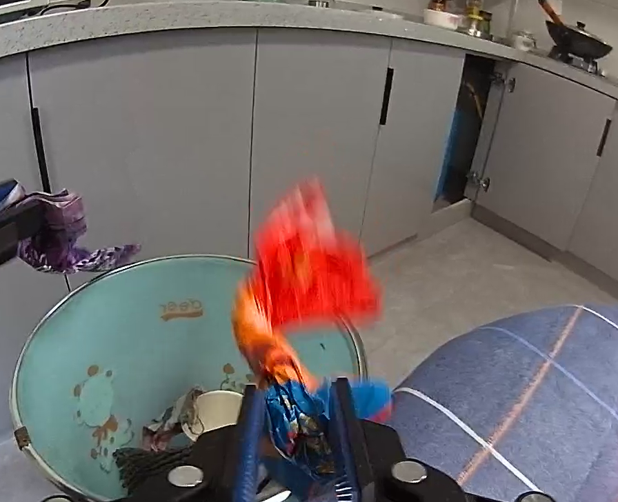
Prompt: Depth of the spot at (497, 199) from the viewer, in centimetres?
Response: 170.0 centimetres

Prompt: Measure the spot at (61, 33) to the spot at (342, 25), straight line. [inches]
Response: 21.1 inches

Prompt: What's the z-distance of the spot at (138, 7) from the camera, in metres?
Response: 0.494 metres

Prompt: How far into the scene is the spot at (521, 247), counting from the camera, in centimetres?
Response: 166.5 centimetres

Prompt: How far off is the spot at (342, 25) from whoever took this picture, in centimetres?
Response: 77.1 centimetres

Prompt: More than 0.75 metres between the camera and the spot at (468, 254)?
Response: yes

